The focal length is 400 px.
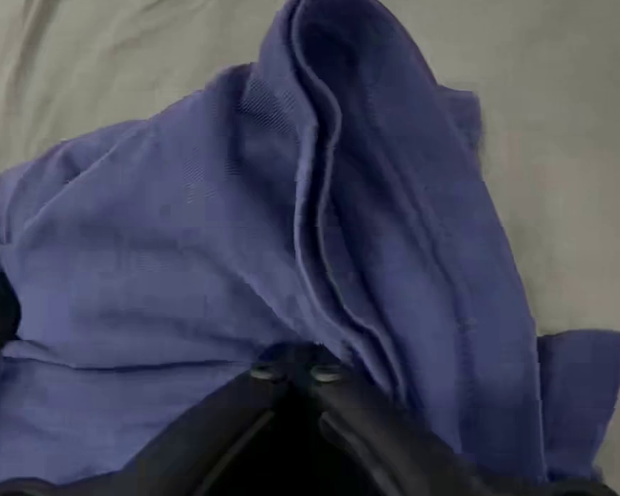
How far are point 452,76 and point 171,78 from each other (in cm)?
11.4

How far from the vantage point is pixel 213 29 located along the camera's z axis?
0.142 meters

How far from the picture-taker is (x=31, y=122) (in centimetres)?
21.3

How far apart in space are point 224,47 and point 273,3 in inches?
1.01

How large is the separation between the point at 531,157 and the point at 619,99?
30 mm

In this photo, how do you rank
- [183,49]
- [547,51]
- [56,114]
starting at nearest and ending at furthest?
[547,51] → [183,49] → [56,114]

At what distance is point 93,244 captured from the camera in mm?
108

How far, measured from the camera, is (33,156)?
0.678ft

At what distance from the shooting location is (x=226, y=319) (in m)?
0.100

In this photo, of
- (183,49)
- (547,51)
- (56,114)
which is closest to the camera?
(547,51)

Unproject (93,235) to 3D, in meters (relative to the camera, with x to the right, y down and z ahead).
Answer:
(-0.063, -0.002, 0.107)

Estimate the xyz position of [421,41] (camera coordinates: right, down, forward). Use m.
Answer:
(0.034, -0.060, 0.106)

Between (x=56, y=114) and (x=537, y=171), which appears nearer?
(x=537, y=171)

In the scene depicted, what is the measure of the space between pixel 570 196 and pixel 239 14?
5.17 inches

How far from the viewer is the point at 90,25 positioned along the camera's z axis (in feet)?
0.617

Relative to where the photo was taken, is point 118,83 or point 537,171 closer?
point 537,171

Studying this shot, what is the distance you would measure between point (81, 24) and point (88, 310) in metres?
0.190

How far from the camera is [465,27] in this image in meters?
0.098

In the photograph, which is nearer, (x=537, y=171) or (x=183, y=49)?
(x=537, y=171)

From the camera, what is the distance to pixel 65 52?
0.200m

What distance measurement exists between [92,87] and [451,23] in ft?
0.584

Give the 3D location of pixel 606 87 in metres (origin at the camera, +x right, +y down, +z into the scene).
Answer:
(0.079, -0.038, 0.081)

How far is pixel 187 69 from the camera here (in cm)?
14.8
